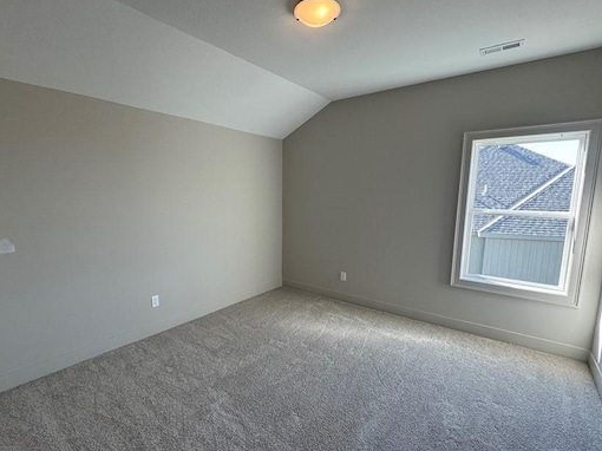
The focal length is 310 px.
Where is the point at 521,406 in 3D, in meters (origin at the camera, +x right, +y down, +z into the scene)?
(1.50, 1.25, 2.18)

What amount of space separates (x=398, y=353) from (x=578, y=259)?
1.70 metres

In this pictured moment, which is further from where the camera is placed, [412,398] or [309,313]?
[309,313]

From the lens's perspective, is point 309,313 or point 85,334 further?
point 309,313

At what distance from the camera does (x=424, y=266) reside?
11.4 ft

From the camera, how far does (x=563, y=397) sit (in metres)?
2.29

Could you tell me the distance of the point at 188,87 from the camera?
281 cm

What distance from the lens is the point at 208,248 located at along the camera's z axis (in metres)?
3.58

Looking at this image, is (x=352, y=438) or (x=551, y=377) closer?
(x=352, y=438)

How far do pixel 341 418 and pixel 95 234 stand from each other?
8.02 feet

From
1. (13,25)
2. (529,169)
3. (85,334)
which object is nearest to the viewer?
(13,25)

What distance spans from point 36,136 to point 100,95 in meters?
0.60

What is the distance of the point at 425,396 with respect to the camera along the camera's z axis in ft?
7.41

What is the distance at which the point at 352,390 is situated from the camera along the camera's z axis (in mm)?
2286

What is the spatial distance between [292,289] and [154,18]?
140 inches

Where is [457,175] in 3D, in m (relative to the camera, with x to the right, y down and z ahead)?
(1.56, -0.50, 3.24)

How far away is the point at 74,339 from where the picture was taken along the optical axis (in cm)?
247

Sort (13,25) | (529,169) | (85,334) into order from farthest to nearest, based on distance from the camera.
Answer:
(529,169), (85,334), (13,25)

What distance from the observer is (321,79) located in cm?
323

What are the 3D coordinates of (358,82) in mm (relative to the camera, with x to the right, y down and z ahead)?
(577, -1484, 3289)

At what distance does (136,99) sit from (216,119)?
0.91m

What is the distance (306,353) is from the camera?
9.09 ft

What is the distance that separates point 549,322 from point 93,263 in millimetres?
4097
